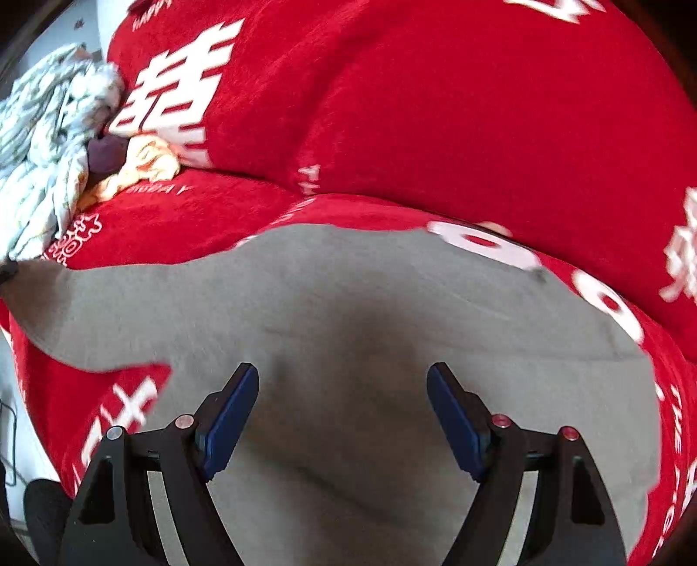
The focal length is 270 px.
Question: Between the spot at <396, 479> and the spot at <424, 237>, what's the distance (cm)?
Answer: 22.2

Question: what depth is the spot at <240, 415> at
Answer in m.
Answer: 0.093

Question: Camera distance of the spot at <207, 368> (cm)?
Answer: 16.1

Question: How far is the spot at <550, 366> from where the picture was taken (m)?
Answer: 0.162

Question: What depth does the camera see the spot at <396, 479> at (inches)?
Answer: 4.8

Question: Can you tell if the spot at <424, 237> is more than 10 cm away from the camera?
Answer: Yep

